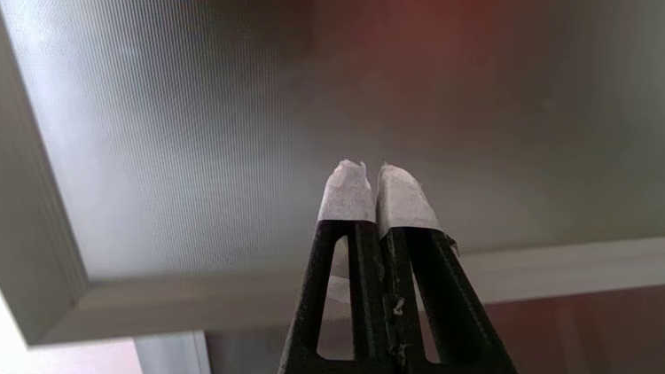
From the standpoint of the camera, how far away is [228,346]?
50.2cm

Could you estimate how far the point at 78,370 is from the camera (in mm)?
985

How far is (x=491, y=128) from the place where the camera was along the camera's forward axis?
0.327 metres

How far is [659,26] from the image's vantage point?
27.4 cm

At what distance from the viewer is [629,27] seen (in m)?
0.277

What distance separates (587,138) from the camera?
32.5 centimetres
